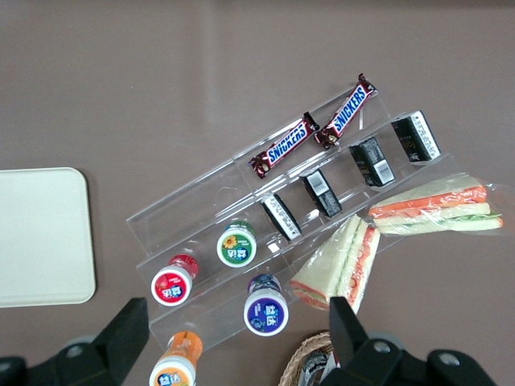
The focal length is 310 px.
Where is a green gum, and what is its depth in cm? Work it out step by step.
Position in the image: (236, 246)
Edges: (217, 255), (254, 236)
Size in the image = sqrt((254 - 217)^2 + (255 - 236)^2) = 42 px
Actual size: about 5.8 cm
Depth = focal length * actual size / size in the image = 310 * 5.8 / 42 = 42.8 cm
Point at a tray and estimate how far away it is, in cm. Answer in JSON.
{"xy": [41, 238], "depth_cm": 60.0}
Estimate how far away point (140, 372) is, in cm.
62.3
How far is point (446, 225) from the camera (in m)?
0.38
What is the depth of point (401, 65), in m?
0.58
